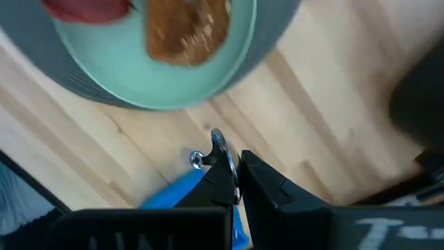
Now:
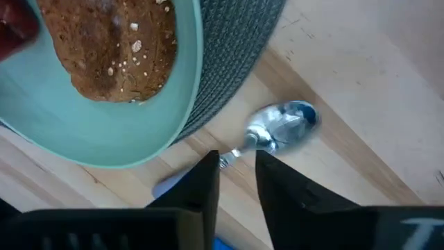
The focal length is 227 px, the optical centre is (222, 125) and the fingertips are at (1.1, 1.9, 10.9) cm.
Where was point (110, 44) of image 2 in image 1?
[189, 25]
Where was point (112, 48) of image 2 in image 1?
[189, 27]
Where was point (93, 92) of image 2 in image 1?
[162, 53]
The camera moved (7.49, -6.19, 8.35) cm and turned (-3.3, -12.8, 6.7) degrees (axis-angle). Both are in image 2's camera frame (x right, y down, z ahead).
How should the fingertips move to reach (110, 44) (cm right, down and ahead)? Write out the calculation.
Same point in image 1: (189, 25)
Lens distortion: small
With the camera's turn undone = (189, 25) rotated by (3.3, 12.8, -6.7) degrees = (227, 12)
Disparity in x = 227 - 110 = 117 px
Pixels from centre = 227 - 222 = 5 px
Depth = (focal length * move right - pixels from centre * move ahead) / disparity = (227 * 7.49 - 5 * 8.35) / 117 = (1700.23 - 41.75) / 117 = 1658.48 / 117 = 14.2 cm
Right of the camera: about -7.1 cm
Down from the camera: about -5.2 cm
Offset = (right, down, depth) - fingertips = (-7.1, -5.2, 14.2) - (1.1, 1.9, 10.9) = (-8.2, -7.1, 3.3) cm
Would closing now pinch that exact spot? no
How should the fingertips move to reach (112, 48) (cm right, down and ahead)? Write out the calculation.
Same point in image 1: (189, 27)
Lens distortion: small
With the camera's turn undone = (189, 27) rotated by (3.3, 12.8, -6.7) degrees = (228, 14)
Disparity in x = 228 - 112 = 116 px
Pixels from centre = 228 - 222 = 6 px
Depth = (focal length * move right - pixels from centre * move ahead) / disparity = (227 * 7.49 - 6 * 8.35) / 116 = (1700.23 - 50.1) / 116 = 1650.13 / 116 = 14.2 cm
Right of the camera = (x - centre x) * depth / focal length = (112 - 222) * 14.2 / 227 = -6.9 cm
Down from the camera = (y - centre y) * depth / focal length = (48 - 125) * 14.2 / 227 = -4.8 cm
Offset = (right, down, depth) - fingertips = (-6.9, -4.8, 14.2) - (1.1, 1.9, 10.9) = (-8.0, -6.7, 3.3) cm
Would closing now pinch that exact spot? no
